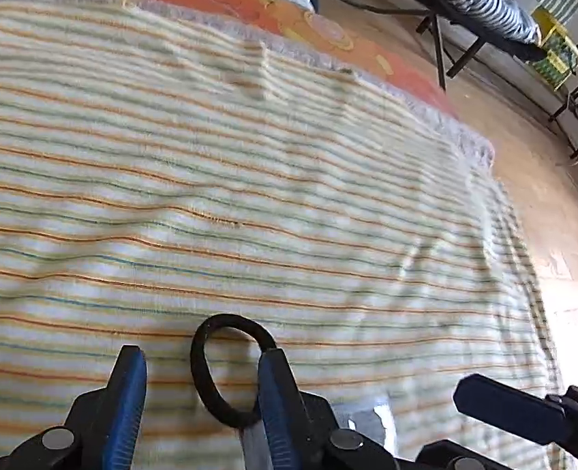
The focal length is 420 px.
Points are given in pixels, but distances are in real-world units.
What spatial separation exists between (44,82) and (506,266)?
351mm

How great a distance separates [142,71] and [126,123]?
4.1 centimetres

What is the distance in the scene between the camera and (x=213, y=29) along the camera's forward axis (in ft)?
0.811

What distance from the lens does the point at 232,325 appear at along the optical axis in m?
0.153

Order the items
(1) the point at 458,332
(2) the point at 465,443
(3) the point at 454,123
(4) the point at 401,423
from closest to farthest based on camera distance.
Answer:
(4) the point at 401,423, (2) the point at 465,443, (1) the point at 458,332, (3) the point at 454,123

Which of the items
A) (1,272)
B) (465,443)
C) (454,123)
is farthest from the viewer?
(454,123)

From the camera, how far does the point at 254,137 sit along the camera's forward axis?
8.70 inches

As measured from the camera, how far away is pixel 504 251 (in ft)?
1.098

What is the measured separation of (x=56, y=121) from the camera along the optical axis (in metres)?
0.158

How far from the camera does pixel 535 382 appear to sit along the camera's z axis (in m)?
0.278

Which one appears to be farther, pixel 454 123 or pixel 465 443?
pixel 454 123

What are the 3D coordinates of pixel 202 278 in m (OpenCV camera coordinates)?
(-0.034, 0.017, 0.162)

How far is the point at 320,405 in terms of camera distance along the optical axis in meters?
0.094

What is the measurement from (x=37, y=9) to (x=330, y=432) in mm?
242

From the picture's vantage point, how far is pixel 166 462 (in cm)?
12.1

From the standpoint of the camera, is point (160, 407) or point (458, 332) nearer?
point (160, 407)

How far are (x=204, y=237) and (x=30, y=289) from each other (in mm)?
74

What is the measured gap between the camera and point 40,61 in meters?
0.167

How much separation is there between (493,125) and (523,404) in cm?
166.6

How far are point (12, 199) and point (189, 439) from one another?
11.0 centimetres

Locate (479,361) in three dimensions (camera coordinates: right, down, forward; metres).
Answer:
(0.126, 0.078, 0.243)

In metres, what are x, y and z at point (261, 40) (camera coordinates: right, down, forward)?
(-0.014, -0.133, 0.268)
